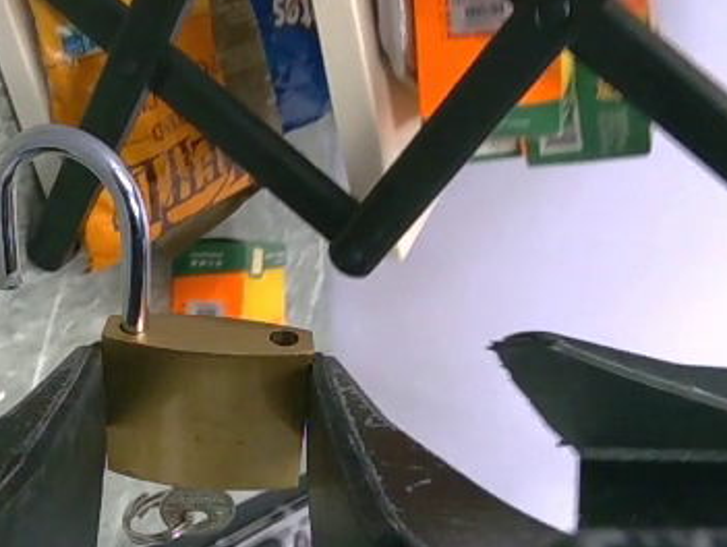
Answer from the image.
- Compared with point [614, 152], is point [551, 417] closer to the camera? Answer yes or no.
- yes
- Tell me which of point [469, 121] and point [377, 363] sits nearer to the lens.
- point [469, 121]
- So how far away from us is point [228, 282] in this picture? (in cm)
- approx. 61.4 centimetres
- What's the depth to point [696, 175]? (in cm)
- approx. 85.0 centimetres
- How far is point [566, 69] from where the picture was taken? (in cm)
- approx. 39.2 centimetres
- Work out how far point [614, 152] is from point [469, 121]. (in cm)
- approx. 14.9 centimetres
